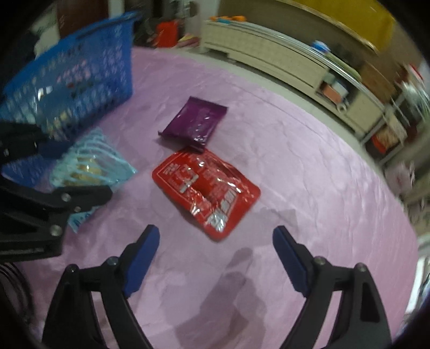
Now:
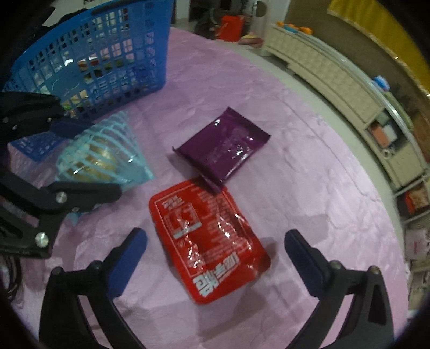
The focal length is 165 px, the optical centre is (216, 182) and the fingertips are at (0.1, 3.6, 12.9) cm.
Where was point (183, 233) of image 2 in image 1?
[187, 186]
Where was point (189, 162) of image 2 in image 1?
[174, 139]
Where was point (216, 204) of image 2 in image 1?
[204, 159]
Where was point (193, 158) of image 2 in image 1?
[177, 135]
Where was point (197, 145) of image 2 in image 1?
[176, 126]
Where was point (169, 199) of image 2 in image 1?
[167, 167]
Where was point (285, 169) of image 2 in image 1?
[246, 127]
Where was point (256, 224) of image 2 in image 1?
[239, 167]
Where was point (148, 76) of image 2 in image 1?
[119, 88]
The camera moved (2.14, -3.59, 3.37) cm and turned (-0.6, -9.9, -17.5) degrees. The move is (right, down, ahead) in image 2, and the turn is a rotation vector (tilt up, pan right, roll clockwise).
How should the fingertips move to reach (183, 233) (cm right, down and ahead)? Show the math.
Same point in image 1: (187, 186)
Lens distortion: small
Corrected for the turn = (187, 186) rotated by (0.6, 9.9, 17.5) degrees = (216, 180)
Disparity in y = 180 − 233 = -53 px
Pixels from centre = 180 − 182 = -2 px
Depth = (focal length × move down − pixels from centre × move ahead) / disparity = (165 × (-3.59) − (-2) × 3.37) / (-53) = (-592.35 − (-6.74)) / (-53) = -585.61 / (-53) = 11.0 cm
Right of the camera = (x − centre x) × depth / focal length = (183 − 216) × 11.0 / 165 = -2.2 cm
Down from the camera = (y − centre y) × depth / focal length = (233 − 182) × 11.0 / 165 = 3.4 cm
From the fingertips = (right, down, depth) − fingertips = (-2.2, 3.4, 11.0) − (0.1, 3.6, 12.9) = (-2.3, -0.2, -1.9) cm
If I closed now, would that point be between the fingertips? maybe
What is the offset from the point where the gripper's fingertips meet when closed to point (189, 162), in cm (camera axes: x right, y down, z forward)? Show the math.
Same point in image 1: (174, 139)
Lens distortion: too large to triangulate
Estimated depth ≈ 12.8 cm
Right of the camera = (x − centre x) × depth / focal length = (189 − 216) × 12.8 / 165 = -2.1 cm
Down from the camera = (y − centre y) × depth / focal length = (162 − 182) × 12.8 / 165 = -1.6 cm
From the fingertips = (right, down, depth) − fingertips = (-2.1, -1.6, 12.8) − (0.1, 3.6, 12.9) = (-2.2, -5.2, -0.1) cm
If I closed now, would that point be between the fingertips? no
